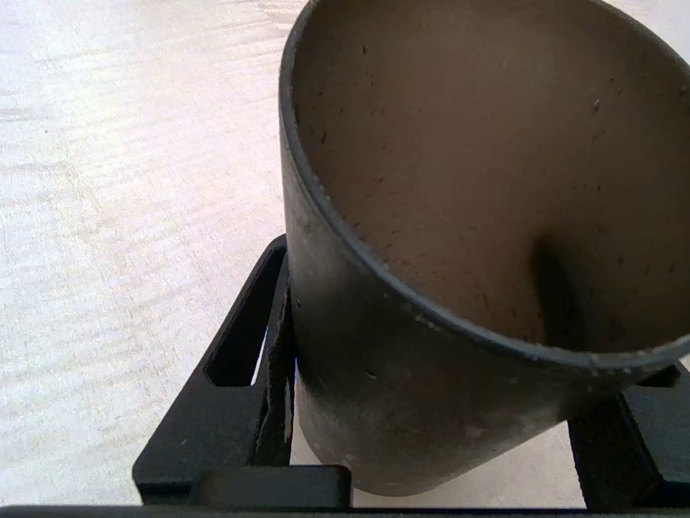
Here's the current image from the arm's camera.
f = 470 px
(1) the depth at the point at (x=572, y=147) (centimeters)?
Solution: It's about 10.5 cm away.
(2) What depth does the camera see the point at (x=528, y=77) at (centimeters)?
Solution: I'd say 10.4 cm.
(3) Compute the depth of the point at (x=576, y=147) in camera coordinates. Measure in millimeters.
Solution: 104 mm, roughly.
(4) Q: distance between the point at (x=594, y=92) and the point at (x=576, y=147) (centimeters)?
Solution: About 1.2 cm, straight-line.
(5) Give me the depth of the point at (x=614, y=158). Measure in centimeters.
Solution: 9.7 cm or so.
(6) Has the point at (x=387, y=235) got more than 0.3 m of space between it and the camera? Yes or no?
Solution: no
